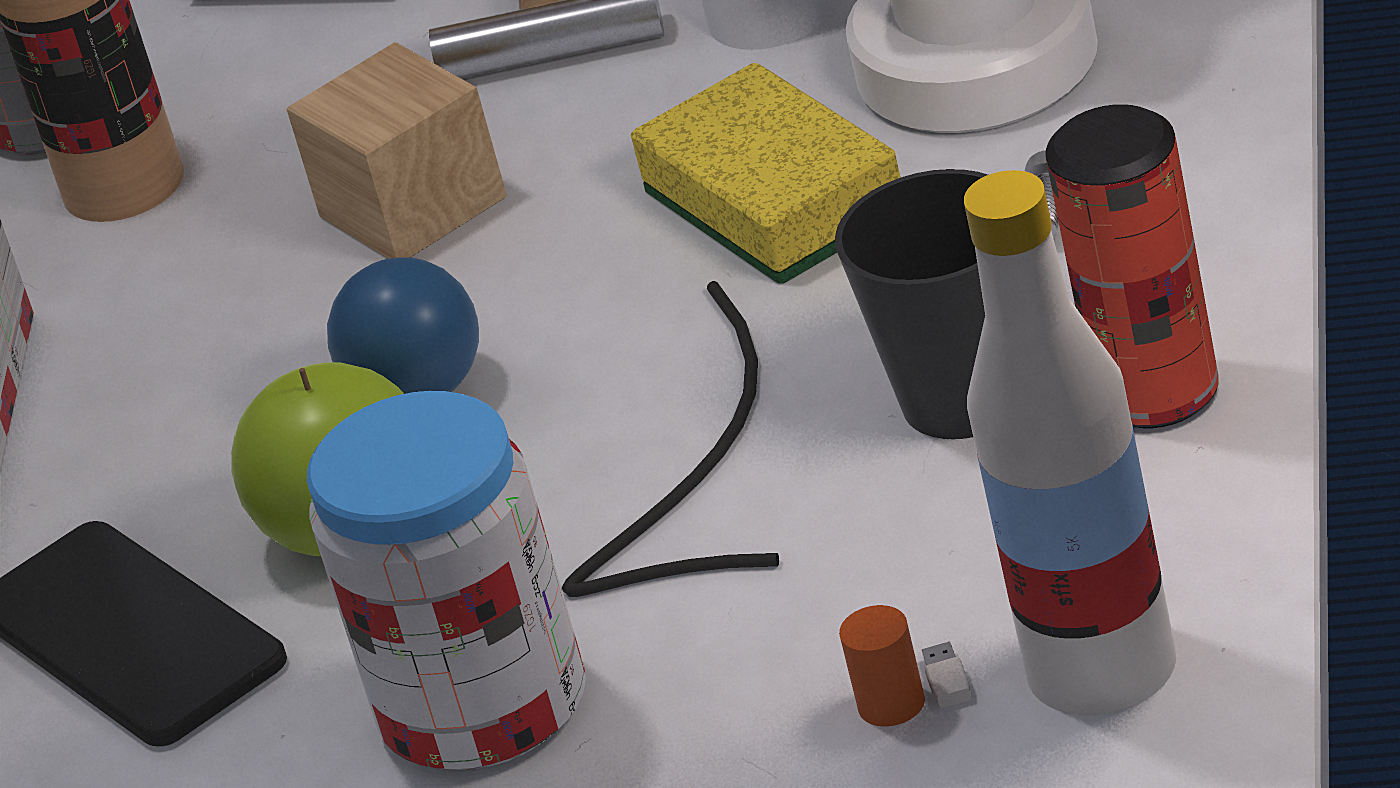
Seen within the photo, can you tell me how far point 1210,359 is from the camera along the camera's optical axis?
206.9 cm

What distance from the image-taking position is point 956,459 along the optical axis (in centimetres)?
208.5

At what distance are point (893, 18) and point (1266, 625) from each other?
0.45m

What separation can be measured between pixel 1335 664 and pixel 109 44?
130.4 centimetres

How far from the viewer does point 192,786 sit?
2019mm

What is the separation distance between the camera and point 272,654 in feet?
6.77

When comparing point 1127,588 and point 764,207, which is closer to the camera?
point 1127,588

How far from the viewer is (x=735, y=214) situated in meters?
2.21

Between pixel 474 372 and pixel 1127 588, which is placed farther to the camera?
pixel 474 372

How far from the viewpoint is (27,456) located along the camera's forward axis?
2.22 metres

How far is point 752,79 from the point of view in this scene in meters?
2.28

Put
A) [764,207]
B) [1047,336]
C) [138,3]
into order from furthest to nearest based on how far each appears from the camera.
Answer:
[138,3] → [764,207] → [1047,336]

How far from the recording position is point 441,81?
7.475ft

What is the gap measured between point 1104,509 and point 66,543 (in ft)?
1.66

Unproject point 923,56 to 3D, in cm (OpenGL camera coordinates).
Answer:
(10.2, 15.4, -226.7)

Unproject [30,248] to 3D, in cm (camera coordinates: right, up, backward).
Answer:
(-31.7, 6.9, -235.7)

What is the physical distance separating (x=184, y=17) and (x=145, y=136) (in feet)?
0.54
